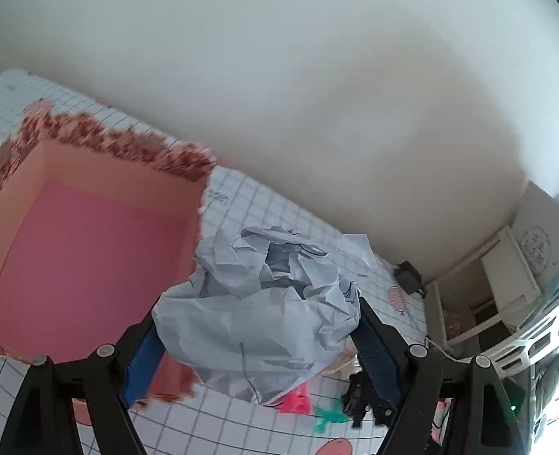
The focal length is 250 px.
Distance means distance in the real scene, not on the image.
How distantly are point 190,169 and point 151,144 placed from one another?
5.3cm

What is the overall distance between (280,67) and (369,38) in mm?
165

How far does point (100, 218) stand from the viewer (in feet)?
0.833

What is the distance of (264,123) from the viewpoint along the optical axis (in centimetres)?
44.6

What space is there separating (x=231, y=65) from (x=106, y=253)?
36.5 cm

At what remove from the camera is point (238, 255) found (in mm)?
92

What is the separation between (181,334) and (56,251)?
0.249 m

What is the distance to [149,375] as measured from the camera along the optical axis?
70mm

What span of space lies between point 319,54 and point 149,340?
44.1cm

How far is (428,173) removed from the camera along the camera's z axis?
0.452 m

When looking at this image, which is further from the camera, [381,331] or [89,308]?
[89,308]

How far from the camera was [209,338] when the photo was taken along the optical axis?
0.078 meters

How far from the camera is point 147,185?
10.64 inches

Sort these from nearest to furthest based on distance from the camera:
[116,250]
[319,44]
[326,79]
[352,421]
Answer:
[116,250] < [352,421] < [319,44] < [326,79]

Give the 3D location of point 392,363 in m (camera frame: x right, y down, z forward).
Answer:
(0.037, 0.043, 0.066)

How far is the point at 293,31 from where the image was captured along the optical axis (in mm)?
323

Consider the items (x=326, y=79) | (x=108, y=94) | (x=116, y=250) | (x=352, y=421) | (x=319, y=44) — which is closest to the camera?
(x=116, y=250)

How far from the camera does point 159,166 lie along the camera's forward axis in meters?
0.255

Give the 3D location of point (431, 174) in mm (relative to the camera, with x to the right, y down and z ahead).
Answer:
(322, -110, 452)

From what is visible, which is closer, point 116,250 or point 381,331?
point 381,331

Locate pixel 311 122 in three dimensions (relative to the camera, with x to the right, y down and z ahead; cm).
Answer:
(6.1, -19.1, 43.3)

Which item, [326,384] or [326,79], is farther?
[326,79]

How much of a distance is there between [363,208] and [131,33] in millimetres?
624
